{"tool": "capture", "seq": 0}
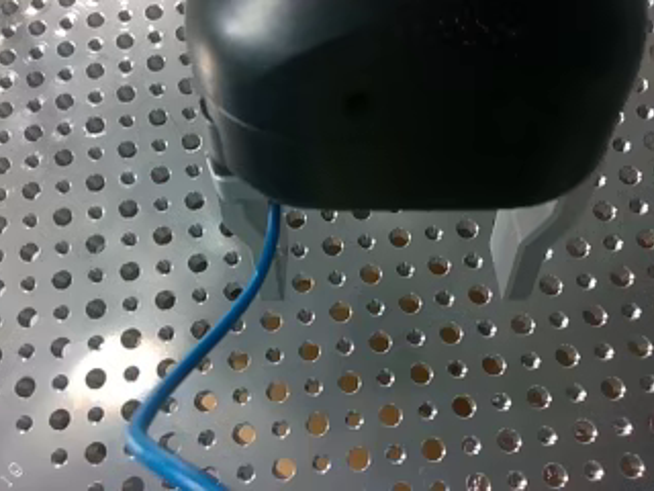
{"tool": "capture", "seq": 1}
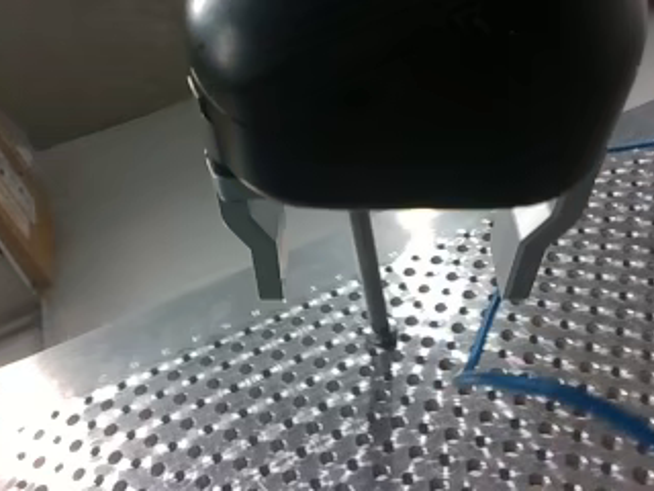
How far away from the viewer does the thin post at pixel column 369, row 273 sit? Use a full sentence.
From the lens, the thin post at pixel column 369, row 273 is about 12.9 in away.

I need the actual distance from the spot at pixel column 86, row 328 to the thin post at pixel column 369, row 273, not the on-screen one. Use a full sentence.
Measured in 3D, the distance from the spot at pixel column 86, row 328 to the thin post at pixel column 369, row 273 is 50.7 in.

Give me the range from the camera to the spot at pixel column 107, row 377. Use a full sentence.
The image puts the spot at pixel column 107, row 377 at a depth of 15.0 in.

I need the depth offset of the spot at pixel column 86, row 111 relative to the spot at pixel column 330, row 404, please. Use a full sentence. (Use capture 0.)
The depth of the spot at pixel column 86, row 111 exceeds that of the spot at pixel column 330, row 404 by 2.0 in.

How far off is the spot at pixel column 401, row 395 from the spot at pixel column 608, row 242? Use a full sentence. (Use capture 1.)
The spot at pixel column 401, row 395 lies at a distance from the spot at pixel column 608, row 242 of about 6.8 in.

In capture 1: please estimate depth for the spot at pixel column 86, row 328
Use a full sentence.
In camera coordinates, the spot at pixel column 86, row 328 has a depth of 57.7 in.

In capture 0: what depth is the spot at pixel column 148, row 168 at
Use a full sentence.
The camera is separated from the spot at pixel column 148, row 168 by 10.8 in.

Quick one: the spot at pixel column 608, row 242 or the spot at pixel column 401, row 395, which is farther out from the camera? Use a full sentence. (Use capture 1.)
As for the spot at pixel column 401, row 395 and the spot at pixel column 608, row 242, the farther away is the spot at pixel column 608, row 242.

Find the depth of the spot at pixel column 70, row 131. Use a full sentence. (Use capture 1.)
The distance from the camera to the spot at pixel column 70, row 131 comes out to 93.1 in.

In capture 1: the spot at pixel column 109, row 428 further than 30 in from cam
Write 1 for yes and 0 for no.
0

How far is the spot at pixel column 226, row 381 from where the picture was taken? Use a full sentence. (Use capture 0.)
The spot at pixel column 226, row 381 lies at roughly 9.5 in from the camera.

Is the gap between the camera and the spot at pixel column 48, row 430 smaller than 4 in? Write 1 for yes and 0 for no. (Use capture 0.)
0

